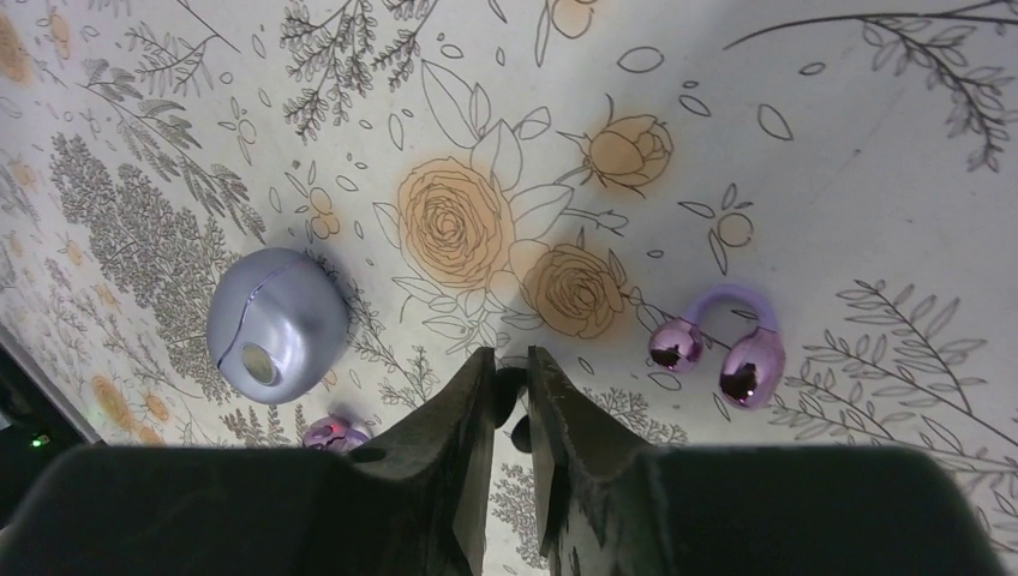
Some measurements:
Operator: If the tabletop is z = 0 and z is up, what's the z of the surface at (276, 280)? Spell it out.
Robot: twenty-one millimetres
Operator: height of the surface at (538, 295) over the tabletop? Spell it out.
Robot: zero millimetres
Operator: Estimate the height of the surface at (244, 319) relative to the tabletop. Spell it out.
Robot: twenty-seven millimetres
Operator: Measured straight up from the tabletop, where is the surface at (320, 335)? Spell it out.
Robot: seventeen millimetres
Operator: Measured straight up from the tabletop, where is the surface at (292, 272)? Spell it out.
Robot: sixteen millimetres
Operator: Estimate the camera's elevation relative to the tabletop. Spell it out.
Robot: one hundred twenty-two millimetres
